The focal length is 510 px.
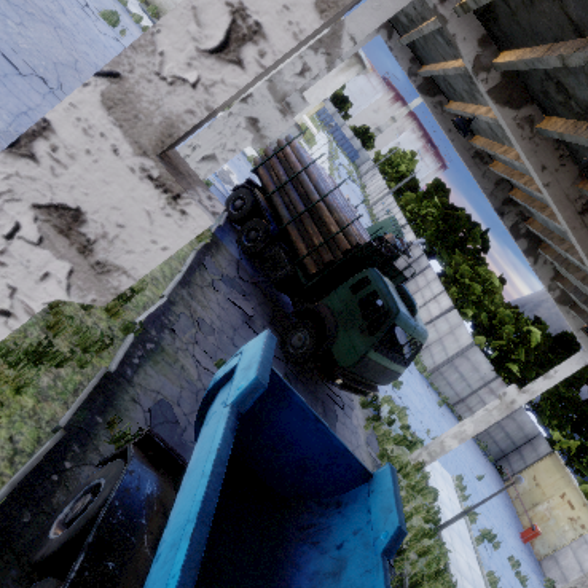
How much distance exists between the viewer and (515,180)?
12357 millimetres

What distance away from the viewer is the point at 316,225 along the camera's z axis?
16214 mm

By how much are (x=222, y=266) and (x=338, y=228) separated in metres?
3.63

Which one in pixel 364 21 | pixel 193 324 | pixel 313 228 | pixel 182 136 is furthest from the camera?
pixel 313 228

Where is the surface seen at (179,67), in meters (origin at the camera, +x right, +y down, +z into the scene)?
(-0.46, -0.94, 2.13)

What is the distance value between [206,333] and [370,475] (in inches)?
244

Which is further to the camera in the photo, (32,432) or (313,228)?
(313,228)

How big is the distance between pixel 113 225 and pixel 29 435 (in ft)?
19.2

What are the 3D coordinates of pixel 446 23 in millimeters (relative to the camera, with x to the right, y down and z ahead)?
(2298, -4086, 7126)

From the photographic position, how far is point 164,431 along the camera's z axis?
9.28 metres

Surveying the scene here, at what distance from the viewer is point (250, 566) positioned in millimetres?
6214

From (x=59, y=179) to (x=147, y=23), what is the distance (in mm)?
27966

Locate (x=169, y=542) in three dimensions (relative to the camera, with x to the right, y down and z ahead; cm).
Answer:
(-95, 197, 447)

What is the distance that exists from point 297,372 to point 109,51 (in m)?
13.2

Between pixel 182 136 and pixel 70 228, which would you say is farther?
pixel 70 228

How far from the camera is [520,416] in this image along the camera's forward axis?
3222cm

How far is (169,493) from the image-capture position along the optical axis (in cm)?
641

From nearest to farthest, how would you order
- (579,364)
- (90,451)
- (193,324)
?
(90,451) < (193,324) < (579,364)

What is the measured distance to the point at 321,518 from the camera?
717cm

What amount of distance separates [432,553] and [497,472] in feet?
65.6

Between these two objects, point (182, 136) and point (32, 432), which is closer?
point (182, 136)

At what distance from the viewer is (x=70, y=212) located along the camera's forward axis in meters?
2.41

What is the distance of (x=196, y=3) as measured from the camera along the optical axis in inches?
80.0
